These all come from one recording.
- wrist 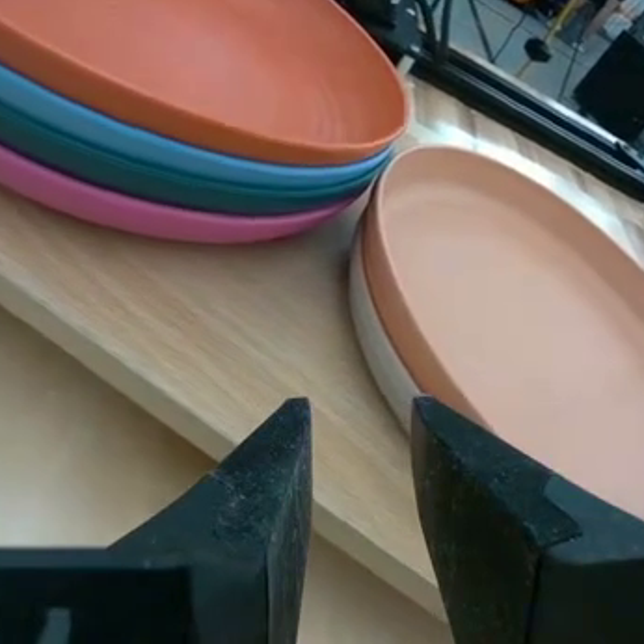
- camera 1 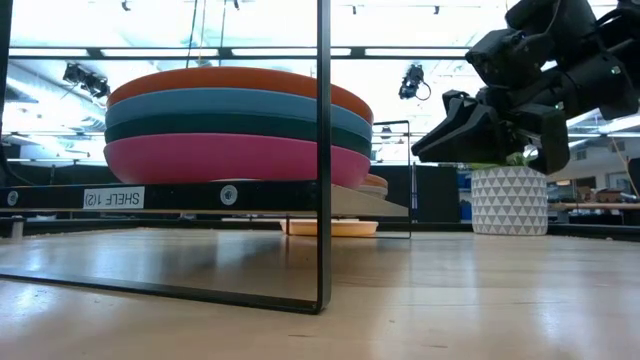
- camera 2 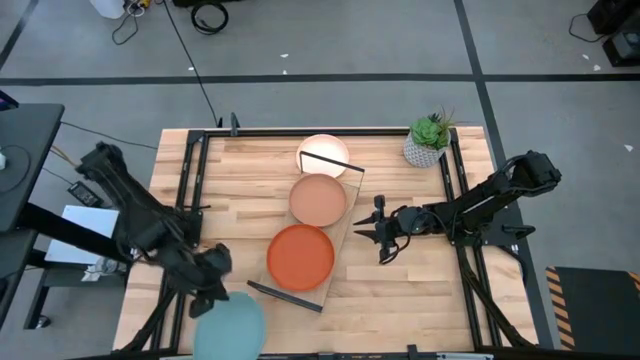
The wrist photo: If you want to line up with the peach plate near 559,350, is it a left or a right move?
The answer is right.
